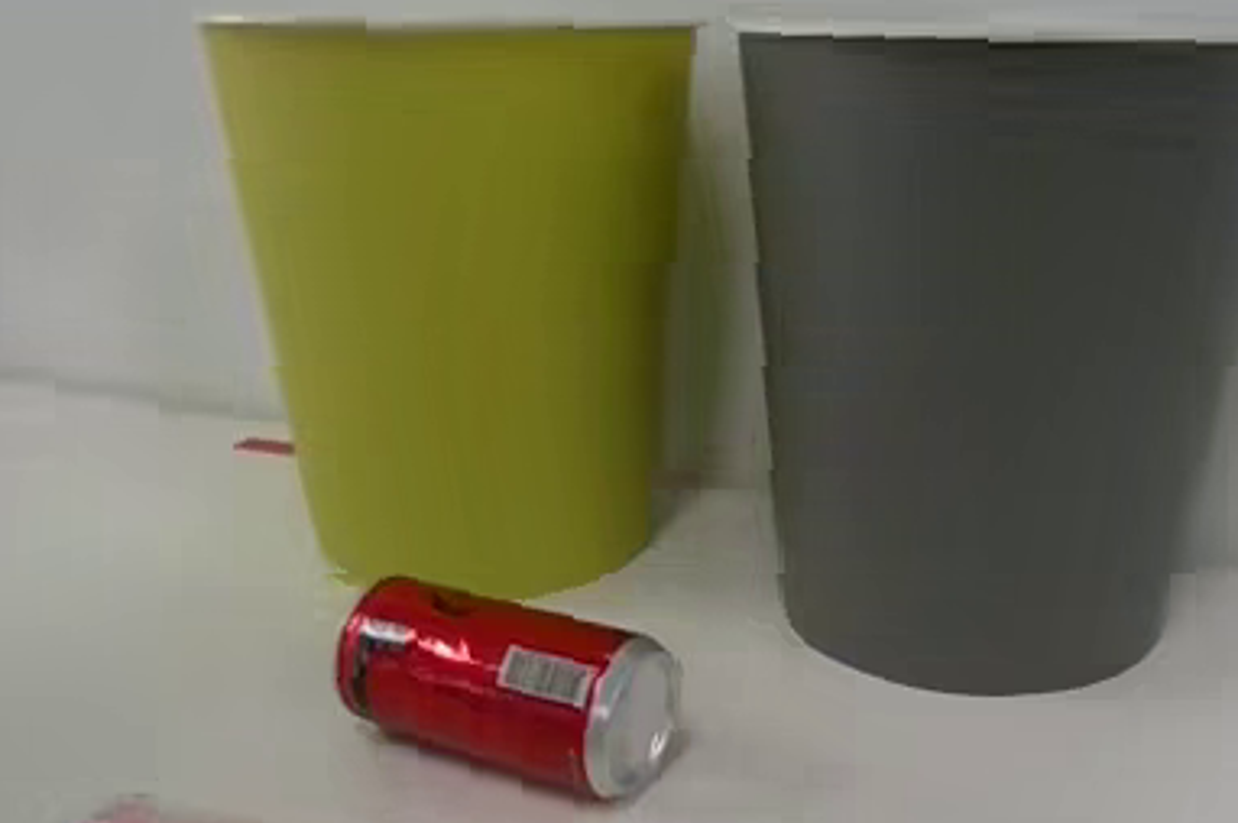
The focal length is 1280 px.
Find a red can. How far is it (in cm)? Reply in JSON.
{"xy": [581, 707], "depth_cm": 38.0}
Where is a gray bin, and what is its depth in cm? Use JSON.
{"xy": [1003, 348], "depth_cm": 41.1}
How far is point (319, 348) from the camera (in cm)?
50.2
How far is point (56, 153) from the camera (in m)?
0.726
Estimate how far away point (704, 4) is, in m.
0.564
